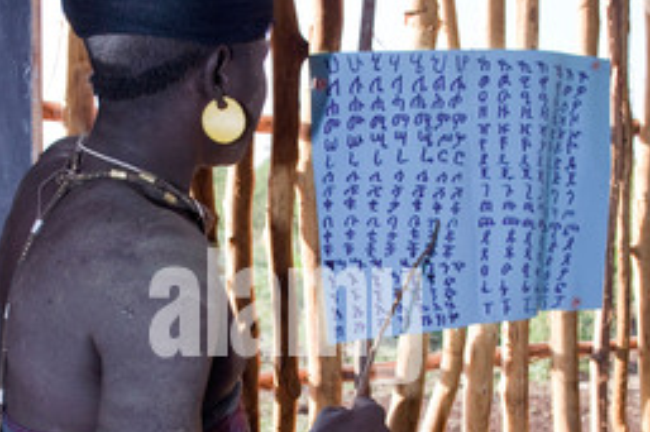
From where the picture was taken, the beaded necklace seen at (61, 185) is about one hundred twenty-nine centimetres away.
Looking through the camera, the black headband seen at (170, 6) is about one hundred twenty-five centimetres away.
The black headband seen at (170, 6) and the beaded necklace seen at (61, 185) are nineteen centimetres apart.
